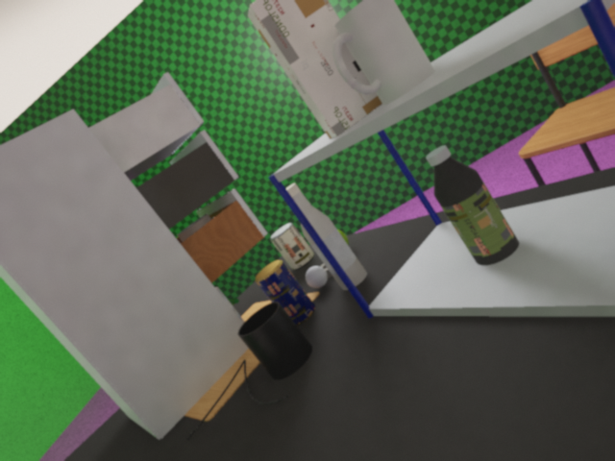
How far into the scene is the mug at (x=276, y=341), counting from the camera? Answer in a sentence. From the lens, the mug at (x=276, y=341) is about 74.2 centimeters away.
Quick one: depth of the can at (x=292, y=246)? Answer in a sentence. The camera's distance to the can at (x=292, y=246) comes out to 122.2 centimeters.
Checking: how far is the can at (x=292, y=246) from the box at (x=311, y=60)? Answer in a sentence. A string stretched from the can at (x=292, y=246) to the box at (x=311, y=60) would measure 70.5 centimeters.
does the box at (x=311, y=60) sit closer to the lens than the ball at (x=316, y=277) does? yes
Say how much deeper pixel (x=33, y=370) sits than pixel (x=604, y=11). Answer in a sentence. The depth of pixel (x=33, y=370) minus the depth of pixel (x=604, y=11) comes out to 401.9 centimeters.
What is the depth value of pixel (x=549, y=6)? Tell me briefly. In camera coordinates, pixel (x=549, y=6) has a depth of 41.5 centimeters.
